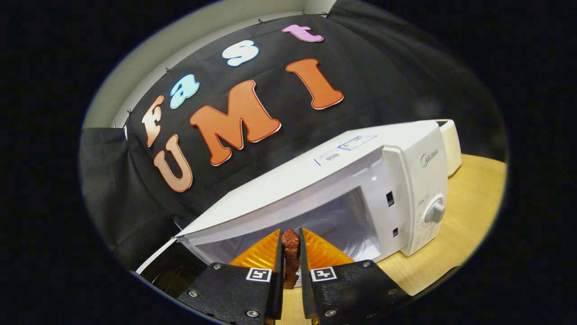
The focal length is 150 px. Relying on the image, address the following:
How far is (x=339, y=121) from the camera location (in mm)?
518

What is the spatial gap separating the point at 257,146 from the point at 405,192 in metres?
0.51

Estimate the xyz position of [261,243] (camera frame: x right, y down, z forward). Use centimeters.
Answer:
(-2.5, 7.5, 10.4)

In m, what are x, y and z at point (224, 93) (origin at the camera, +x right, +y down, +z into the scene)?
(-0.282, -0.354, 0.493)

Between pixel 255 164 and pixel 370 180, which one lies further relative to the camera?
pixel 255 164

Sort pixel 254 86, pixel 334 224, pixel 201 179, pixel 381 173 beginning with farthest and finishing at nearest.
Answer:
pixel 201 179 → pixel 254 86 → pixel 334 224 → pixel 381 173

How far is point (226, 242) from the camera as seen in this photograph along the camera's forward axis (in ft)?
0.85

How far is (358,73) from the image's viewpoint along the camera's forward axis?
46.2 centimetres

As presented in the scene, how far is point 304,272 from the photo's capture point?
0.207ft

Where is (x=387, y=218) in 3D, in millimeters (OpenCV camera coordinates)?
(129, 78, 145)

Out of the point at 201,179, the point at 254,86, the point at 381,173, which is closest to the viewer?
the point at 381,173

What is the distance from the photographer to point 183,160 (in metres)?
0.54

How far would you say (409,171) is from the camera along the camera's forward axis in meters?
0.10

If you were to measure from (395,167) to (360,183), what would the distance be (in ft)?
0.14

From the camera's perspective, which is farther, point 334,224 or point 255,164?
point 255,164

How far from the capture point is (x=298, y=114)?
0.52 meters

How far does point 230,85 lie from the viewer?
0.48 metres

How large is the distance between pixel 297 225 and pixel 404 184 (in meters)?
0.35

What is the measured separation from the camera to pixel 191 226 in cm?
18.9

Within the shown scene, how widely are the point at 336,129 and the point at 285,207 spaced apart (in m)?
0.48

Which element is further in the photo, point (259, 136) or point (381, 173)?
point (259, 136)

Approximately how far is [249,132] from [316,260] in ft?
1.76

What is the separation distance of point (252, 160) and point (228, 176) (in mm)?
134
